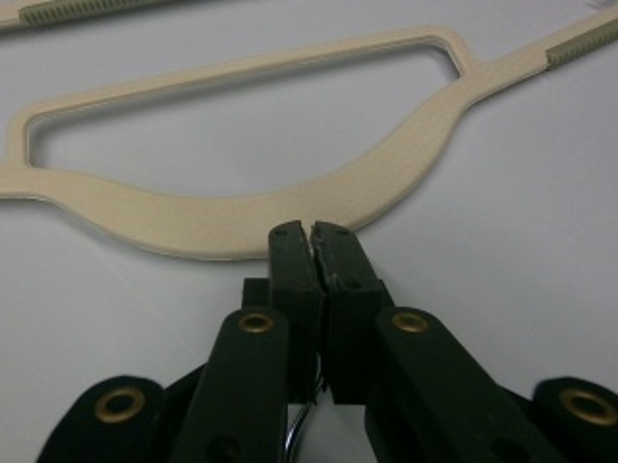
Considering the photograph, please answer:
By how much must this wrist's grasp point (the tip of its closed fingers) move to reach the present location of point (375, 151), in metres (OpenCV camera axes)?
(0.021, -0.031, 0.017)

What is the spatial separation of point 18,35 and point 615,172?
0.21 metres

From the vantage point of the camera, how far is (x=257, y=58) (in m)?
0.15

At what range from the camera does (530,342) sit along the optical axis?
0.11 metres

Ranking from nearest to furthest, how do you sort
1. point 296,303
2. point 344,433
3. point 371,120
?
point 296,303
point 344,433
point 371,120

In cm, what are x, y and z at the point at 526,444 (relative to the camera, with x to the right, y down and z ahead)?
(2.4, 2.4, 4.8)

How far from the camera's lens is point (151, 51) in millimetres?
152

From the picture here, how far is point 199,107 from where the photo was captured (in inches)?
5.48

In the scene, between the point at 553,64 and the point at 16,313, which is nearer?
the point at 16,313

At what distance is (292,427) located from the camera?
0.09 meters

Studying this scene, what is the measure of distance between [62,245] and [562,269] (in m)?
0.14

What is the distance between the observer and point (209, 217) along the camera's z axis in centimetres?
11.7

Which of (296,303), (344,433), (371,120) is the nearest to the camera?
(296,303)

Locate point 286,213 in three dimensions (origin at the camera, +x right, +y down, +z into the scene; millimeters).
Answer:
(-6, -4, 100)

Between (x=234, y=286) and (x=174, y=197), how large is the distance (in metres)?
0.03

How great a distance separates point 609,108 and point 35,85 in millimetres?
195

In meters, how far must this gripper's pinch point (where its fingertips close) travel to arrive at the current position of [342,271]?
0.04

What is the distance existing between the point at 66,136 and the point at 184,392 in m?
0.11

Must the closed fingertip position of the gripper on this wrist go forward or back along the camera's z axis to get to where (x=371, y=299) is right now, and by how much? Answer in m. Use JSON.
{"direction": "back", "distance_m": 0.041}

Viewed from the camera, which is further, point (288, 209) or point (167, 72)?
point (167, 72)

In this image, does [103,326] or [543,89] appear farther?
[543,89]

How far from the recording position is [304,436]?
3.72 inches

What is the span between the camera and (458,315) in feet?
0.36

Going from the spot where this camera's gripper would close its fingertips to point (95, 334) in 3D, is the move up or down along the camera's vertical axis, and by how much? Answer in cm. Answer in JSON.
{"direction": "down", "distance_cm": 2.0}

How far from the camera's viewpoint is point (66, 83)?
0.469ft

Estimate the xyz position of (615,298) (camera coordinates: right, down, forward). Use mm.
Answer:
(77, 17, 113)

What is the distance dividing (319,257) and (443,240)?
0.161ft
